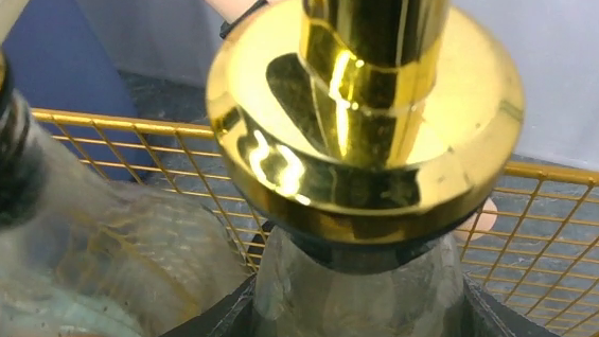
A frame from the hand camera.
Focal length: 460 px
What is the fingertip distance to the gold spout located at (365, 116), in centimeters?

9.7

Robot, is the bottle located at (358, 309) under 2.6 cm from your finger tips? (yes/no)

no

